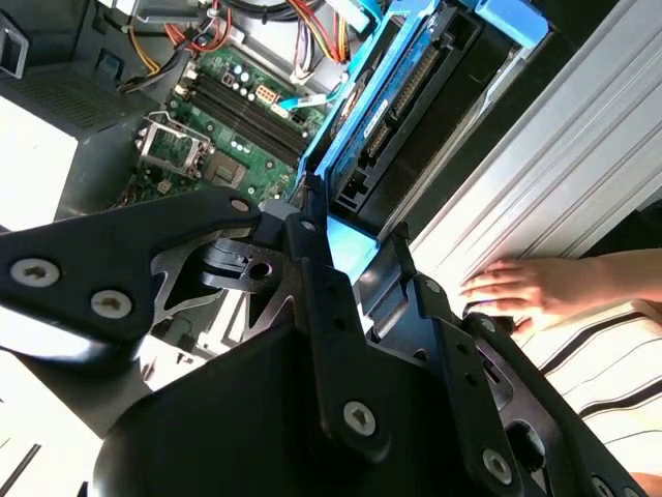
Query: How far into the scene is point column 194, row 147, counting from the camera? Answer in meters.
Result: 0.450 m
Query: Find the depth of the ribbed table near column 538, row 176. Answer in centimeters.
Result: 46.5 cm
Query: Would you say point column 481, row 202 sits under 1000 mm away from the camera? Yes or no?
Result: yes
